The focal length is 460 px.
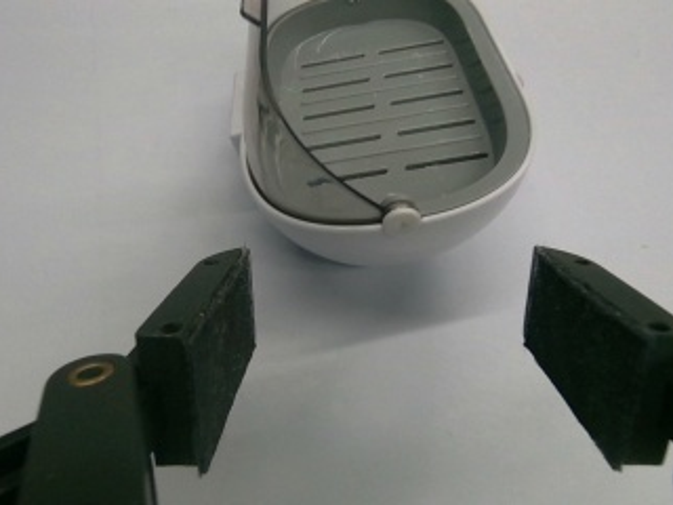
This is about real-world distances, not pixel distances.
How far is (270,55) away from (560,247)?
139 millimetres

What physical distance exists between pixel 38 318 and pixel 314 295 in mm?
85

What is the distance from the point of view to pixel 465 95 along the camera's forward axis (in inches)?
6.17

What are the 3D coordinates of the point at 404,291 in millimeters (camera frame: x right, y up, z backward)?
(24, -14, -161)

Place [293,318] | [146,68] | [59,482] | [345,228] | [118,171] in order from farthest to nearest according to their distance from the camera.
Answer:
[146,68], [118,171], [293,318], [345,228], [59,482]

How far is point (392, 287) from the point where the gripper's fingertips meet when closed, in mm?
49

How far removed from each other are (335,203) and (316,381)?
5.4 centimetres

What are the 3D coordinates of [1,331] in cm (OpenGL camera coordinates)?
(-10.0, -2.4, -13.7)

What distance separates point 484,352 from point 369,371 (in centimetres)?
4.0

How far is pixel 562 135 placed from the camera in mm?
226

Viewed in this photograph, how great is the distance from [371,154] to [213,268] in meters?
0.079

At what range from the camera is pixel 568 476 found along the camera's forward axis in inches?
5.10

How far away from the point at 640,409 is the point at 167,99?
208 mm

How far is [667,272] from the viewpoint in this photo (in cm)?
18.1

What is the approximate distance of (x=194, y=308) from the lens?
2.98 inches

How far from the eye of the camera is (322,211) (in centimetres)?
12.7

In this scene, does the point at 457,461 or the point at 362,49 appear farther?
the point at 362,49

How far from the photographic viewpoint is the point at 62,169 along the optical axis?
6.95 inches

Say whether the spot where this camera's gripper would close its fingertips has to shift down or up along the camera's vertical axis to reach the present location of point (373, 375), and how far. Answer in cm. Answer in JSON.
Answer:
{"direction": "down", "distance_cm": 3.1}

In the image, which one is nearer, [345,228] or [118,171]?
[345,228]

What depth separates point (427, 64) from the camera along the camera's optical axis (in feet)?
0.568

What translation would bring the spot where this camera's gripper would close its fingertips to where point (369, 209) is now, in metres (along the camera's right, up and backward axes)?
(-0.003, 0.019, -0.007)

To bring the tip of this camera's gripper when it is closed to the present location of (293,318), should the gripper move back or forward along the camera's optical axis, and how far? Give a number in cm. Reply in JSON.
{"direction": "forward", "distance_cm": 3.6}

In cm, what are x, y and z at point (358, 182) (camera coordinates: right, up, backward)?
(0.7, 2.2, -14.5)

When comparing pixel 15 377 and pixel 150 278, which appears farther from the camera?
pixel 150 278

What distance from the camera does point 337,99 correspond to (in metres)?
0.171

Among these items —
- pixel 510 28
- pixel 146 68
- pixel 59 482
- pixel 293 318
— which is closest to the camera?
pixel 59 482
